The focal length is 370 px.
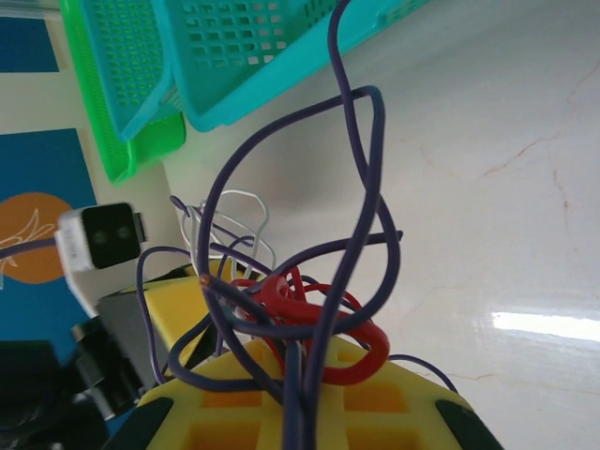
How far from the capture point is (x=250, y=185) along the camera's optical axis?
0.451m

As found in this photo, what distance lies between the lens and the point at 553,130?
0.593 feet

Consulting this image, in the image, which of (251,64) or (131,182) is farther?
(131,182)

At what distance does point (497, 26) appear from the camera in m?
0.190

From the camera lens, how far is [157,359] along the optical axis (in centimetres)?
19.0

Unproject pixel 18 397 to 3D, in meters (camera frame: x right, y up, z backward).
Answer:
(-0.177, -0.109, -0.230)

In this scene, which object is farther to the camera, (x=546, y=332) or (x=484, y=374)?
(x=484, y=374)

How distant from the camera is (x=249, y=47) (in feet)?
0.983

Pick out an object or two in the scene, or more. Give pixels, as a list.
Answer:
- cables (300,309)

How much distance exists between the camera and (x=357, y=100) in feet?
0.917

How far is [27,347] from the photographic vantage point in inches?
9.76

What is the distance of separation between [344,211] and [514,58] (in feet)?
0.556

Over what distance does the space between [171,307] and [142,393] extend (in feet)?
0.207

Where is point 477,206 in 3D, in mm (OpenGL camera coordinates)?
(109, 11, -223)

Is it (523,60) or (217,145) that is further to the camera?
(217,145)

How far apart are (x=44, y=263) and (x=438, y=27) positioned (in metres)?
0.714

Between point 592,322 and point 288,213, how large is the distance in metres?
0.273

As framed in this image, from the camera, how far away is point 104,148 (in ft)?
2.280
